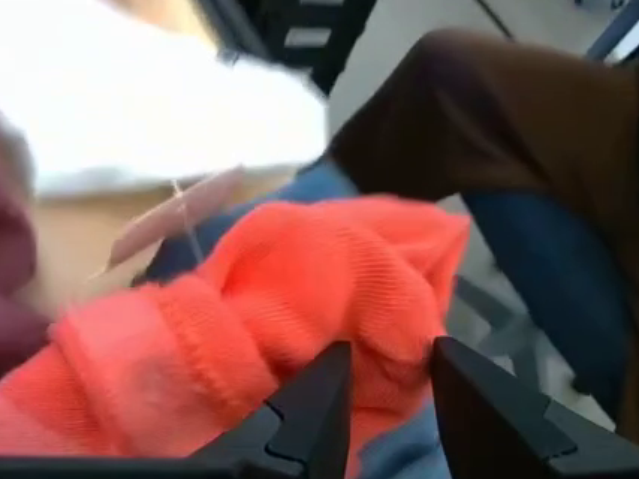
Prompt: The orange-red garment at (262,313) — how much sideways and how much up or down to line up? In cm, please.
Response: left 2.7 centimeters and up 1.8 centimeters

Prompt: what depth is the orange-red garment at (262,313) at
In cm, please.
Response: ~8.9 centimeters

